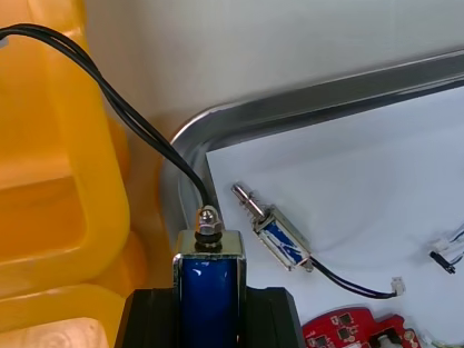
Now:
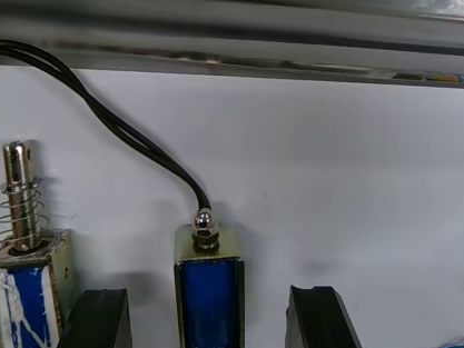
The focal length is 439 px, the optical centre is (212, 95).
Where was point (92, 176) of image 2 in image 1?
[276, 181]
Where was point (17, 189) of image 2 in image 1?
[248, 197]
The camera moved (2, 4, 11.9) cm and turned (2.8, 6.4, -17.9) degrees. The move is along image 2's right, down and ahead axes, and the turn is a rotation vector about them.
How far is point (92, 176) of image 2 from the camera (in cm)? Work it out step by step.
Same point in image 1: (276, 181)
Lens distortion: small
Corrected for the turn = (276, 181) rotated by (-2.8, -6.4, 17.9) degrees = (195, 211)
Disparity in x = 195 − 92 = 103 px
Pixels from centre = 195 − 212 = -17 px
Depth = (focal length × move right − pixels from centre × move ahead) ÷ disparity = (439 × 2 − (-17) × 11.9) ÷ 103 = (878 − (-202.3)) ÷ 103 = 1080.3 ÷ 103 = 10.5 cm
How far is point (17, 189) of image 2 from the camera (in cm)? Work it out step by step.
Same point in image 1: (248, 197)
Lens distortion: small
Corrected for the turn = (248, 197) rotated by (-2.8, -6.4, 17.9) degrees = (163, 218)
Disparity in x = 163 − 17 = 146 px
Pixels from centre = 163 − 212 = -49 px
Depth = (focal length × move right − pixels from centre × move ahead) ÷ disparity = (439 × 2 − (-49) × 11.9) ÷ 146 = (878 − (-583.1)) ÷ 146 = 1461.1 ÷ 146 = 10.0 cm
